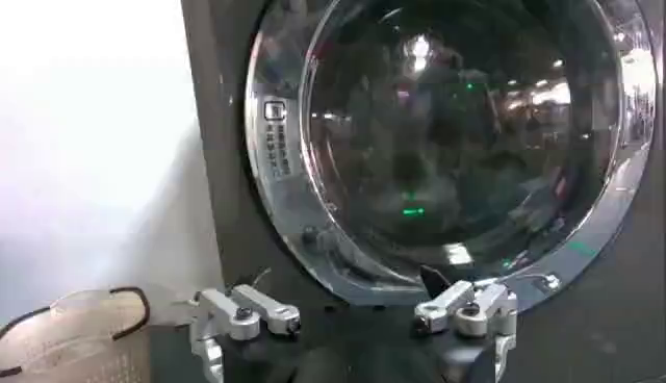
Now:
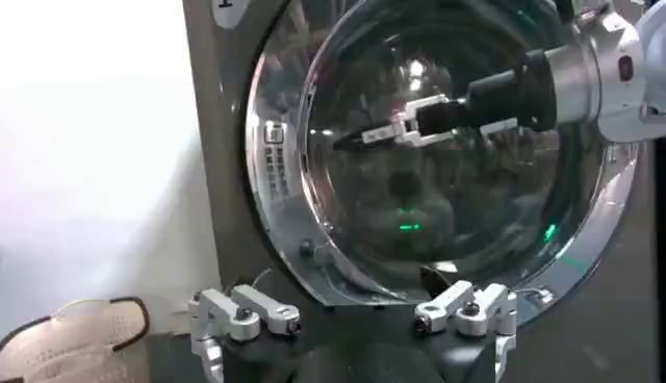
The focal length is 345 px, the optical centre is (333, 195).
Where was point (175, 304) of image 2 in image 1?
[176, 294]
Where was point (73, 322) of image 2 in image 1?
[72, 312]
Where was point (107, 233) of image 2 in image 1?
[106, 223]
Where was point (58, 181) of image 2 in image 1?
[55, 170]
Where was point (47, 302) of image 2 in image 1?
[46, 292]
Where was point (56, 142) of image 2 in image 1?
[52, 129]
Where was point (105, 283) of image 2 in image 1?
[104, 273]
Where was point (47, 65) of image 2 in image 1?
[40, 49]
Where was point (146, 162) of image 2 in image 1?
[144, 150]
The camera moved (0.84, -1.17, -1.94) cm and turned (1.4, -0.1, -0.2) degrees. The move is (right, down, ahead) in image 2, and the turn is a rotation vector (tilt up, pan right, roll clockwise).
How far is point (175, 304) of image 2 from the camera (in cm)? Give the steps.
In image 1: (176, 294)
Lens distortion: small
Corrected for the turn = (176, 294) rotated by (-1.4, 0.1, 0.2) degrees = (175, 303)
Parallax in y = 303 - 304 = -1 px, too small to triangulate
Depth ≈ 123.1 cm
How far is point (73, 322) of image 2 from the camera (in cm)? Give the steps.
In image 1: (72, 312)
Lens distortion: small
Corrected for the turn = (72, 312) rotated by (-1.4, 0.1, 0.2) degrees = (70, 320)
Parallax in x = 70 - 73 = -3 px, too small to triangulate
Depth ≈ 93.0 cm
